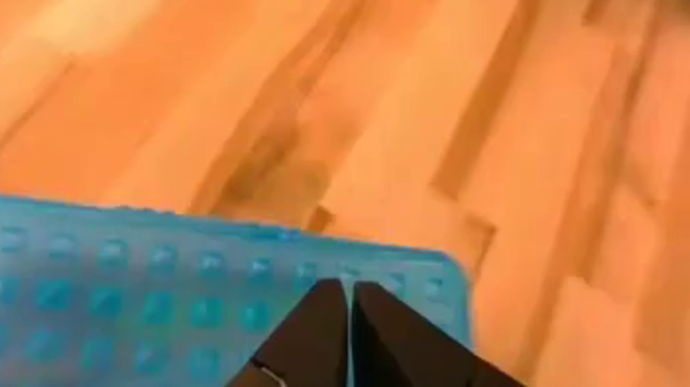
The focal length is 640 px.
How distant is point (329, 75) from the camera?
13.47 inches

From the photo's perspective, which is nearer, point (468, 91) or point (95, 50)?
point (95, 50)

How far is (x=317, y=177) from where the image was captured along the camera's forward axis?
1.025 feet

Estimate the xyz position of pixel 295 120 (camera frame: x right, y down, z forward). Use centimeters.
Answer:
(-2.6, -3.7, 32.3)

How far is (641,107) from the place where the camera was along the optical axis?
0.41 m

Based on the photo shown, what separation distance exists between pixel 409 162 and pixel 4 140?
0.20 meters

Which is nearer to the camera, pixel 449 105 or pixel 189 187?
pixel 189 187

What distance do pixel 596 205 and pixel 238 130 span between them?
20.0cm

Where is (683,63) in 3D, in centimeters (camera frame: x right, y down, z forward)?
(22.2, -8.6, 43.9)

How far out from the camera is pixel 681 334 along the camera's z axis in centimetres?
34.3

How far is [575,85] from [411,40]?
10.6 cm

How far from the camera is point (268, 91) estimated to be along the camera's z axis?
1.068ft

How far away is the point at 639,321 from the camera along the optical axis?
338 mm

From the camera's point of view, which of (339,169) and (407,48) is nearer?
(339,169)

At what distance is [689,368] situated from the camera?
13.20 inches

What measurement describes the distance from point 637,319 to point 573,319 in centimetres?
3.9

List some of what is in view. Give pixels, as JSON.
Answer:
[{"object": "box", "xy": [128, 350]}]

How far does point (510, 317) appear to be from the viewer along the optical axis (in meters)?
0.32
